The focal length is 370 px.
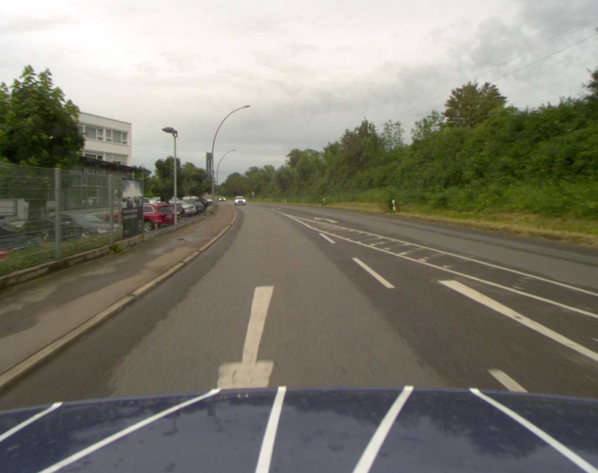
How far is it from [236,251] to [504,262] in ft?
23.9

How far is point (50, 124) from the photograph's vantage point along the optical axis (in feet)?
30.9

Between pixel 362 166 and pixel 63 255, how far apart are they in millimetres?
39020

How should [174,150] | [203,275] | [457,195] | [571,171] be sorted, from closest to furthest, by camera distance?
[203,275] → [571,171] → [174,150] → [457,195]

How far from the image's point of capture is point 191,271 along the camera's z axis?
873cm

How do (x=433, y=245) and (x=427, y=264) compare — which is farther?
(x=433, y=245)

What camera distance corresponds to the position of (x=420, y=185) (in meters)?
27.1

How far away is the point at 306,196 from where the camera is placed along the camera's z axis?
218 feet

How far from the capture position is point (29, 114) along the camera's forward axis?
9.03 m

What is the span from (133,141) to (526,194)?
44.2 m

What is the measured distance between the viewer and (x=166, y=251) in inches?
446

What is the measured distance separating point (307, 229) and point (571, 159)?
1119 centimetres

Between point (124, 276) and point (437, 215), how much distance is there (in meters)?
18.1

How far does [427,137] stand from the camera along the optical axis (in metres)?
30.5

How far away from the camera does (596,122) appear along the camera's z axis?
15619 mm

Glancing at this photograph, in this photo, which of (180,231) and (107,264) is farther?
(180,231)

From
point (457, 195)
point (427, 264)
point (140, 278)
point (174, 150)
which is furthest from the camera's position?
point (457, 195)

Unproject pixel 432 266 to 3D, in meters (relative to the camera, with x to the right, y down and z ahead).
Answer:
(2.99, 0.65, 8.72)

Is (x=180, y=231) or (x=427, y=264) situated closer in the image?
(x=427, y=264)

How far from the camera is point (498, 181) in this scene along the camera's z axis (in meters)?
18.0

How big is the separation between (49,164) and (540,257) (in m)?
13.3

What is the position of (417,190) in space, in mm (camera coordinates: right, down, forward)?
(8429, -3334, 26983)

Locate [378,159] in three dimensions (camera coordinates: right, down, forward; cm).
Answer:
(806, -787, 3791)
